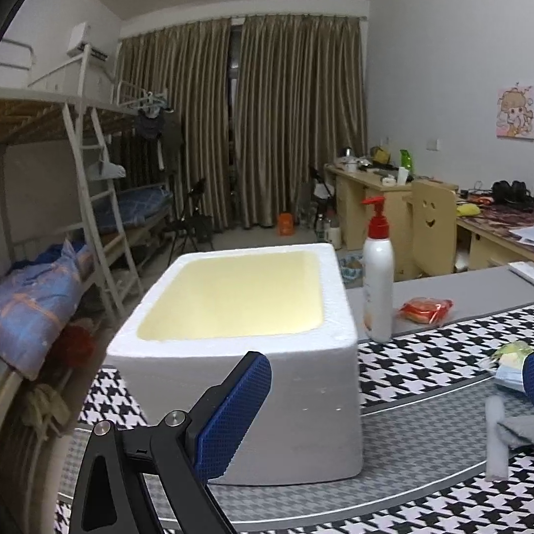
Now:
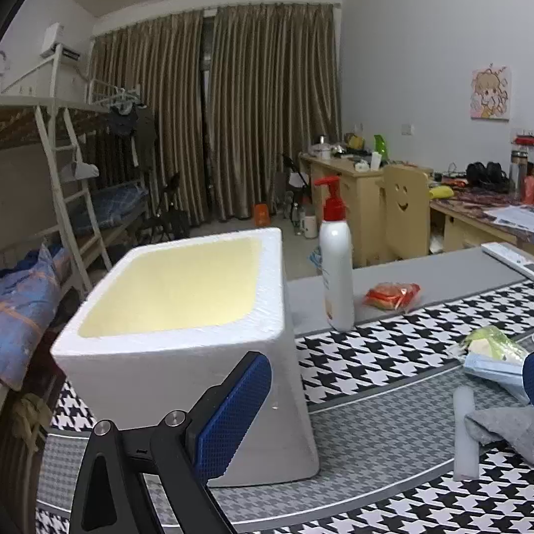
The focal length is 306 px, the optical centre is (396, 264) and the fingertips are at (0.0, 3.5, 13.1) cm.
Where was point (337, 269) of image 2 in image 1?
[380, 284]
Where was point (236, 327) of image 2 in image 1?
[309, 336]
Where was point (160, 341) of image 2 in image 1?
[227, 347]
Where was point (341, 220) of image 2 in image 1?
[385, 238]
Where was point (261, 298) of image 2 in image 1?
[330, 310]
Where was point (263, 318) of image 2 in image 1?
[336, 328]
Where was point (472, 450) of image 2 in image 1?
[502, 454]
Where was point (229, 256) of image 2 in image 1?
[284, 267]
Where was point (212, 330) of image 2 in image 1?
[284, 338]
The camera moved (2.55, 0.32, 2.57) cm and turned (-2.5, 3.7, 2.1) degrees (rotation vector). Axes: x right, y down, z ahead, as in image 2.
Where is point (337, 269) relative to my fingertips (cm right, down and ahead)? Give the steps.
Same point in image 1: (380, 284)
Lens distortion: small
Without the rotation = (380, 284) rotated by (2.5, -3.7, -2.1) degrees = (361, 272)
Disparity in x = 361 − 337 = 24 px
Pixels from centre = 361 − 396 = -35 px
Depth = (focal length × move right − pixels from centre × move ahead) / disparity = (306 × 2.55 − (-35) × 2.57) / 24 = (780.3 − (-89.95)) / 24 = 870.25 / 24 = 36.3 cm
Right of the camera = (x − centre x) × depth / focal length = (337 − 396) × 36.3 / 306 = -7.0 cm
Down from the camera = (y − centre y) × depth / focal length = (269 − 264) × 36.3 / 306 = 0.6 cm
Offset = (right, down, depth) − fingertips = (-7.0, 0.6, 36.3) − (0.0, 3.5, 13.1) = (-7.0, -2.9, 23.2) cm
Between the fingers? no
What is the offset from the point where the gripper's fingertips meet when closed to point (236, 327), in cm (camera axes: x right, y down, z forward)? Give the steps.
Same point in image 1: (309, 336)
Lens distortion: too large to triangulate
Depth ≈ 14.0 cm
Right of the camera ≈ -8.2 cm
Down from the camera ≈ 3.3 cm
Offset = (right, down, depth) − fingertips = (-8.2, 3.3, 14.0) − (0.0, 3.5, 13.1) = (-8.2, -0.2, 0.9) cm
Between the fingers? no
